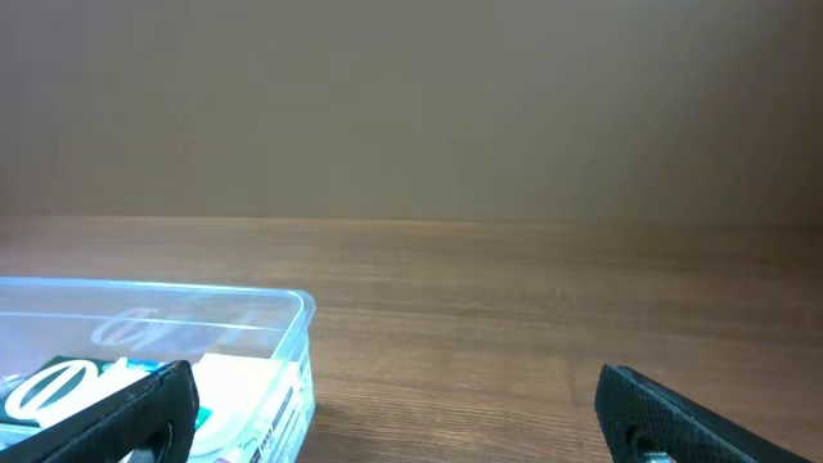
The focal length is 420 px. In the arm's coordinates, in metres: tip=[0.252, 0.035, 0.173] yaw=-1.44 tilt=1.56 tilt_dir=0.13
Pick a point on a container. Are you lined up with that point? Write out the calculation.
Container: at (93, 332)
Going straight down, the gripper lands: below the image
Error right in the image ≈ -0.255 m
Error up in the image ≈ 0.187 m
Image right, in the arm's axes = (cos(yaw), sin(yaw)) = (cos(-1.44), sin(-1.44)) = (0.130, -0.991)
Image up, in the arm's axes = (-sin(yaw), cos(yaw)) = (0.991, 0.130)
Move = error right × image right + error up × image up = -0.255 × (0.130, -0.991) + 0.187 × (0.991, 0.130) = (0.152, 0.277) m
Target = tip + move = (0.252, 0.035) + (0.152, 0.277) = (0.404, 0.312) m
Distance to move = √(0.152² + 0.277²) = 0.316 m
Lined up (within 0.02 m)? 0.316 ≥ 0.02, so no
